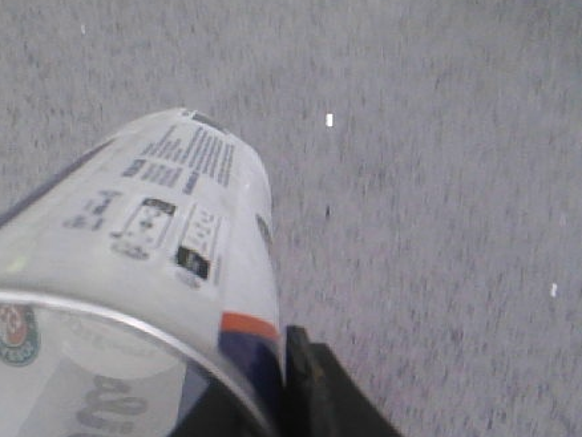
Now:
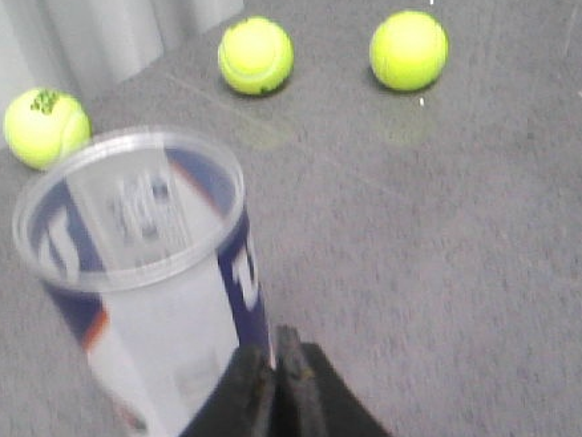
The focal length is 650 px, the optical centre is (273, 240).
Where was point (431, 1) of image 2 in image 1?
out of view
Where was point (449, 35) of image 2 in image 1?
out of view
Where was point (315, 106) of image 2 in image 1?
out of view
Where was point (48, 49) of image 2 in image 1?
out of view
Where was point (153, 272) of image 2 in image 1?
moved
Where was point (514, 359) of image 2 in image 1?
[512, 204]
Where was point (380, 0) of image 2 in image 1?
out of view
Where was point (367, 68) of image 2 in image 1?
out of view
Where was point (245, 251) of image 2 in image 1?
moved
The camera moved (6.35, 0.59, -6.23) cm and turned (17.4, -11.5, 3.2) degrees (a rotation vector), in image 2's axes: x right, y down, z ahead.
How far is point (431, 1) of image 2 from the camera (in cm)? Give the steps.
Same point in image 1: out of view, so can't triangulate
Depth by eye ≈ 68.6 cm
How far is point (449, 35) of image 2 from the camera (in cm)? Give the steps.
Same point in image 1: out of view, so can't triangulate
Depth by eye ≈ 63.6 cm
